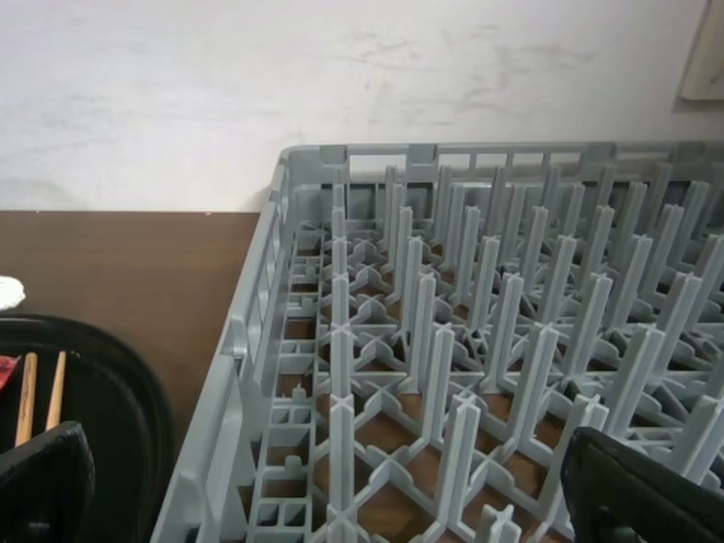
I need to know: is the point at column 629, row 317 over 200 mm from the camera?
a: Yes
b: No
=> a
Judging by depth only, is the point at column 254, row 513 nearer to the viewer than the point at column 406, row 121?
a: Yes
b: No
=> a
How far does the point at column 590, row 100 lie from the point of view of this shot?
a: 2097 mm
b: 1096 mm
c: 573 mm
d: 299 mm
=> c
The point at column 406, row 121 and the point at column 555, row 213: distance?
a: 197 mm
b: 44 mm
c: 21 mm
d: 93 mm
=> a
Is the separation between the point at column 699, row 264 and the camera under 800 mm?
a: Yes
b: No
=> a
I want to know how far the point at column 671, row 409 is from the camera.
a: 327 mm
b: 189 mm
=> a
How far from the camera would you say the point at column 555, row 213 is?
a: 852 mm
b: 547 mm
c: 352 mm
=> b
